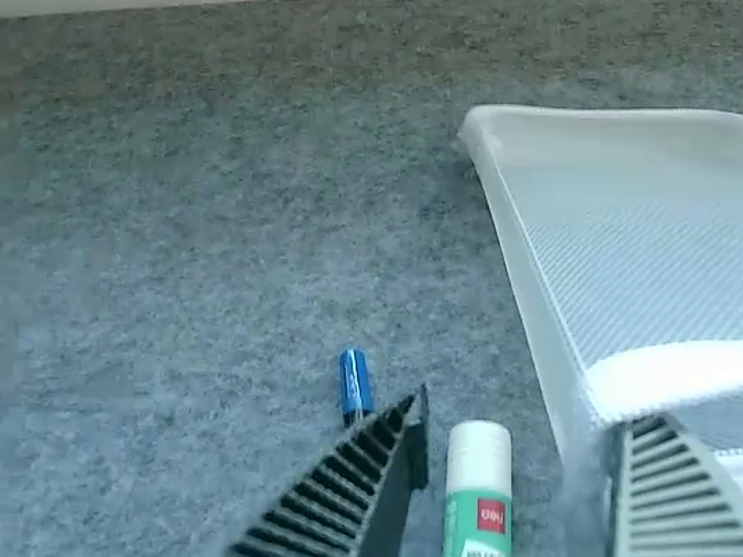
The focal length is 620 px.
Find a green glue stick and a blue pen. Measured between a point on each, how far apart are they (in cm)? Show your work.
Green glue stick: at (475, 542), depth: about 17.7 cm
Blue pen: at (354, 382), depth: about 23.0 cm
Gap in the image plane: about 5.7 cm
Depth gap = 23.0 - 17.7 = 5.3 cm
Total distance = sqrt(gap in the image plane^2 + depth gap^2) = sqrt(5.7^2 + 5.3^2) = 7.8 cm
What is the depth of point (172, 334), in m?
0.258
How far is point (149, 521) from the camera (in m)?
0.208
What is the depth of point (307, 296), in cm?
26.6
